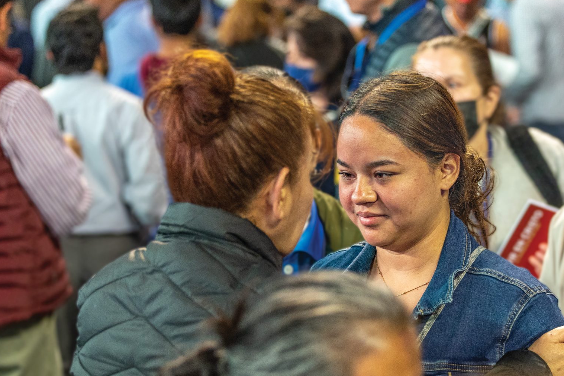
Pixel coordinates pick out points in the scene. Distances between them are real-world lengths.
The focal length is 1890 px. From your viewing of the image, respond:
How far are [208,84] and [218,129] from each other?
0.29 ft

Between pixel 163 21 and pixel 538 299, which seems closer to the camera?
pixel 538 299

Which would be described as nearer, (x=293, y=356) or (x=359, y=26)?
(x=293, y=356)

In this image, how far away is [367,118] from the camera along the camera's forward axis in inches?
158

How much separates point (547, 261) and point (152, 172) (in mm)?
2918

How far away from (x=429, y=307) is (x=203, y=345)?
1161 mm

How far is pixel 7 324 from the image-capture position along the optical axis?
20.9 feet

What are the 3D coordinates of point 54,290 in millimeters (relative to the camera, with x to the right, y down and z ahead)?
(-799, 360, 6668)

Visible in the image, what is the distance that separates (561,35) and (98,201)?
5232 millimetres

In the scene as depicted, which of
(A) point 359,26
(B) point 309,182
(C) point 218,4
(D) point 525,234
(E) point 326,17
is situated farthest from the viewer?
(C) point 218,4

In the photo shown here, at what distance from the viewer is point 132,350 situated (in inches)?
132

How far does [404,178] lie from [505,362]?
60 centimetres

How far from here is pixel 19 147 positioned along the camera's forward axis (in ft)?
20.6

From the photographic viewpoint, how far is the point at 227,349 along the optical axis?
247cm

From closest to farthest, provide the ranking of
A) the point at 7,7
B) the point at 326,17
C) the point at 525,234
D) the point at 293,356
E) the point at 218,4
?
the point at 293,356
the point at 525,234
the point at 7,7
the point at 326,17
the point at 218,4

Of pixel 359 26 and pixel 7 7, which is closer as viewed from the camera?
pixel 7 7

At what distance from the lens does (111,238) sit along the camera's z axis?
796 cm

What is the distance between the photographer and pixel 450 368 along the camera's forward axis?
3660mm

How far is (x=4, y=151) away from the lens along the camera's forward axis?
635 cm

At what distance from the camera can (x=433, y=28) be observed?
801cm

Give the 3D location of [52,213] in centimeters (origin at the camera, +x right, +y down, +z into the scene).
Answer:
(-80, 9, 659)

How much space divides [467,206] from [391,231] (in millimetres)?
308

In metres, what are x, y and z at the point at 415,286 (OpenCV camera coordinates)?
(0.28, 0.21, 3.97)
